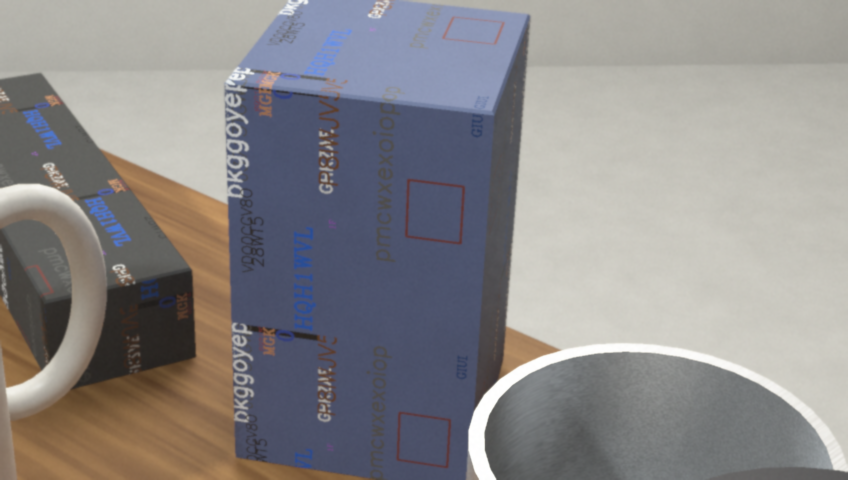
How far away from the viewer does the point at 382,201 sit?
0.406 metres

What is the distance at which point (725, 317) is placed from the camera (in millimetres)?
2107

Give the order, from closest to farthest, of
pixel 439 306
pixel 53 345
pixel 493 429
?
1. pixel 493 429
2. pixel 439 306
3. pixel 53 345

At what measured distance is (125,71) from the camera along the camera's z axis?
2.768m

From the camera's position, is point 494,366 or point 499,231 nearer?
point 499,231

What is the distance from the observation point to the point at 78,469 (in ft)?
1.486

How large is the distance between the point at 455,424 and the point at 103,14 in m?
2.395

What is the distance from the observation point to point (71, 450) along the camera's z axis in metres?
0.461

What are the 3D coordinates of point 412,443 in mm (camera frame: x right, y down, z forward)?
(-3, 61, 444)

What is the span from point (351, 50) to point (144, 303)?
12.2cm

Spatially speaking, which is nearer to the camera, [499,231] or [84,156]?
[499,231]

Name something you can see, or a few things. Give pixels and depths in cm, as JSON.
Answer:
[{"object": "box", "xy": [372, 232], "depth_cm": 41.1}]

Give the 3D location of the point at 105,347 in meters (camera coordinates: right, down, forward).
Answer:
(-0.104, 0.035, 0.486)

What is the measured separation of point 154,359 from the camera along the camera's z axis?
49.8cm

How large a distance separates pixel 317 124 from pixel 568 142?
220.4 centimetres

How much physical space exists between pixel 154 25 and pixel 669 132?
956mm

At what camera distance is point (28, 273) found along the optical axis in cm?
48.2

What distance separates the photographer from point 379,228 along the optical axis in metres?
0.410
